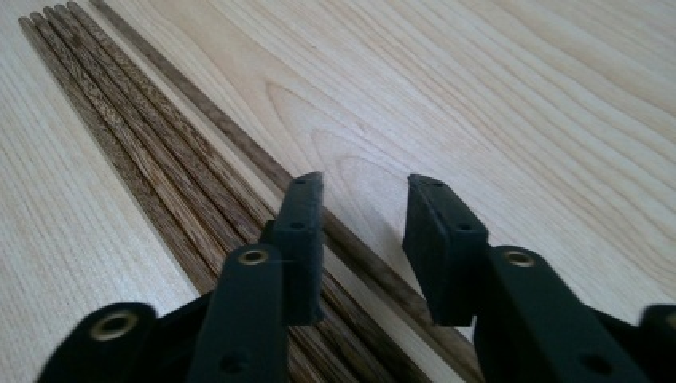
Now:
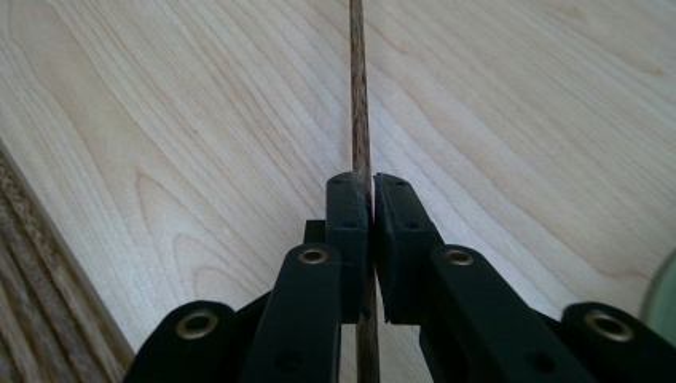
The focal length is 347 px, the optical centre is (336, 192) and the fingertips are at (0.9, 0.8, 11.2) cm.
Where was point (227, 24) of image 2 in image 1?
out of view
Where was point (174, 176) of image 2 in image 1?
[301, 83]
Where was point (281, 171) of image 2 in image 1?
[402, 75]
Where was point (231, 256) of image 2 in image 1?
[373, 147]
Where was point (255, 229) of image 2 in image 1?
[390, 123]
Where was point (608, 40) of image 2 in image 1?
out of view
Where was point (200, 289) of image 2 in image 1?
[346, 174]
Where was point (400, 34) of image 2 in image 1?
out of view
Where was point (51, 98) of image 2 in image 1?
[175, 27]
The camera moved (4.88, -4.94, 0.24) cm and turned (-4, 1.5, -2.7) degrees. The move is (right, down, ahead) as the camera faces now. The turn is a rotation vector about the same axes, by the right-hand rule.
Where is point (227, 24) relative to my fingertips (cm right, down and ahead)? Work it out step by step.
In image 1: out of view, so can't triangulate
Depth: about 16.8 cm
Right of the camera = (x - centre x) * depth / focal length = (227 - 336) * 16.8 / 347 = -5.3 cm
Down from the camera = (y - centre y) * depth / focal length = (24 - 192) * 16.8 / 347 = -8.1 cm
From the fingertips = (right, down, depth) - fingertips = (-5.3, -8.1, 16.8) - (0.9, 0.8, 11.2) = (-6.2, -8.9, 5.6) cm
Would the fingertips close on that exact spot? no
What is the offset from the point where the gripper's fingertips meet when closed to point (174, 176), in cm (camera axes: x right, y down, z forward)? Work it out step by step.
In image 1: (301, 83)
Lens distortion: small
Without the rotation = (301, 83) rotated by (4, -1.5, 2.7) degrees = (297, 54)
Disparity in x = 297 - 174 = 123 px
Pixels from centre = 297 - 336 = -39 px
Depth = (focal length * move right - pixels from centre * move ahead) / disparity = (347 * 4.88 - (-39) * 0.24) / 123 = (1693.36 - (-9.36)) / 123 = 1702.72 / 123 = 13.8 cm
Right of the camera = (x - centre x) * depth / focal length = (174 - 336) * 13.8 / 347 = -6.4 cm
Down from the camera = (y - centre y) * depth / focal length = (176 - 192) * 13.8 / 347 = -0.6 cm
From the fingertips = (right, down, depth) - fingertips = (-6.4, -0.6, 13.8) - (0.9, 0.8, 11.2) = (-7.3, -1.4, 2.6) cm
Would the fingertips close on that exact spot? no
